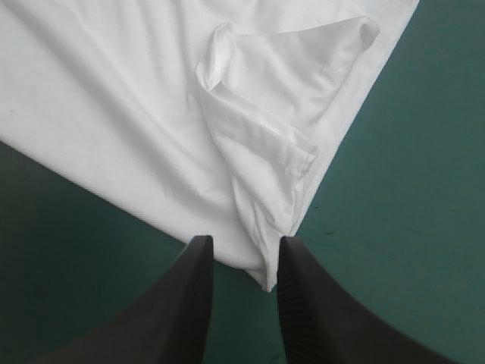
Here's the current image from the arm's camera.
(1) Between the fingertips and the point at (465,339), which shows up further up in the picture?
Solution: the fingertips
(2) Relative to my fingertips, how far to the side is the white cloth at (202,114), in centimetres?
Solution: 3.5 cm left
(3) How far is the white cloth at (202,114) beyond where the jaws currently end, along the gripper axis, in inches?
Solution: 8.1 in
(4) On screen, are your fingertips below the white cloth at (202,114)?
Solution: yes
